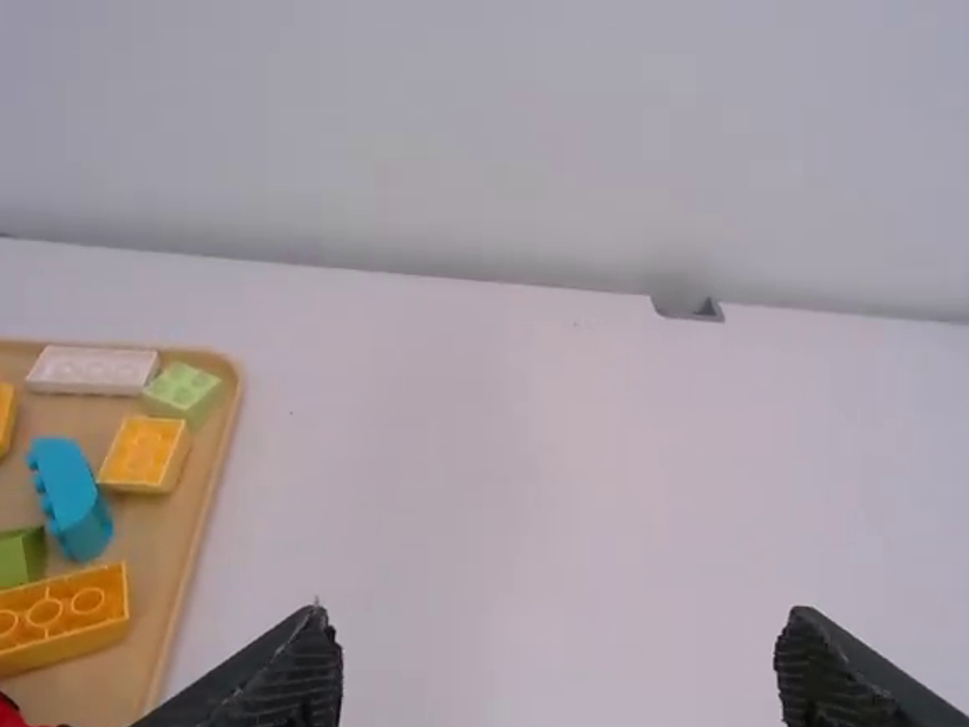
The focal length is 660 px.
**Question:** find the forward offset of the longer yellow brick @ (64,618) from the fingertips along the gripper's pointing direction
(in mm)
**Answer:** Approximately 149 mm.

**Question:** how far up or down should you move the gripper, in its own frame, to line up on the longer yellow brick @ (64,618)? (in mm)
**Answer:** Move the gripper 140 mm down.

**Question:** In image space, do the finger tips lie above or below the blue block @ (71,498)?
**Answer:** The finger tips appear below the blue block @ (71,498) in the shot.

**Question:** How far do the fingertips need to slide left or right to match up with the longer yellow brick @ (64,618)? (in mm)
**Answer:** Looks like 218 mm left.

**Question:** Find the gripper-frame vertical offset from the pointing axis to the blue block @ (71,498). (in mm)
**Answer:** It's 106 mm down in the gripper's frame.

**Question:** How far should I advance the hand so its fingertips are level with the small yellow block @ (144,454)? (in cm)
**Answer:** About 23.7 cm, forward only.

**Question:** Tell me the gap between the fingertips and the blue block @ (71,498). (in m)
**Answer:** About 0.323 m from the blue block @ (71,498).

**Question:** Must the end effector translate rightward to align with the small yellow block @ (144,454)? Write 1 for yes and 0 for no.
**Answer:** 0

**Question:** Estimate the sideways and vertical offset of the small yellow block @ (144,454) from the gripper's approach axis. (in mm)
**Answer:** Shift 222 mm left and 106 mm down.

